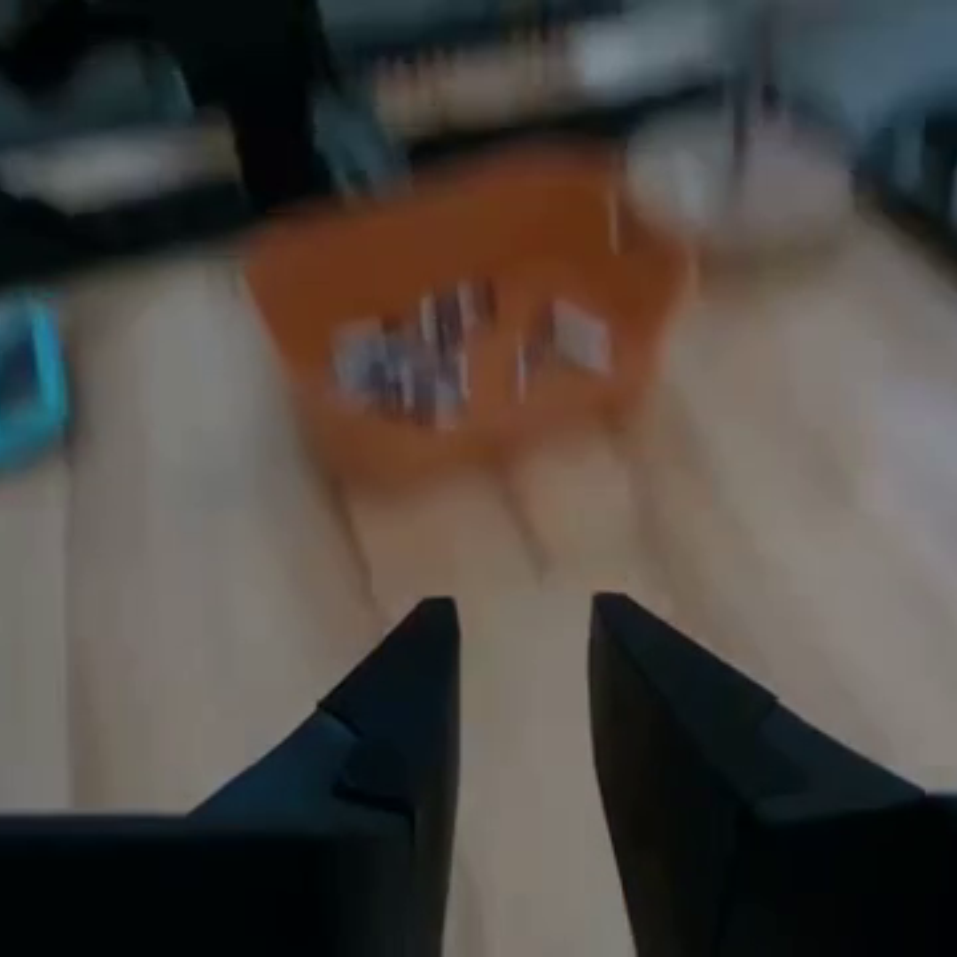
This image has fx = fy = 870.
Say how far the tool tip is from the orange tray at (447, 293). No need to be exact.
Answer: 16 in
